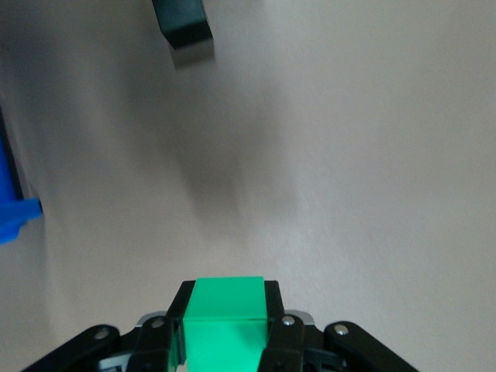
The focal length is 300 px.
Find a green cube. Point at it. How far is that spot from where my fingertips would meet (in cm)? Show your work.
Where the fingertips would meet: at (230, 296), depth ≈ 16.4 cm
Green cube: at (225, 321), depth ≈ 11.8 cm
Forward = object depth - fingertip depth = 11.8 - 16.4 = -4.6 cm
Right of the fingertips ≈ 0.1 cm
Down from the fingertips ≈ -0.7 cm
Total distance = √(forward² + right² + down²) = √((-4.6)² + 0.1² + (-0.7)²) = 4.7 cm
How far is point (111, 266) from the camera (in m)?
0.271
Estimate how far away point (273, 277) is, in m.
0.267
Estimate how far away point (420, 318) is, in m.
0.265
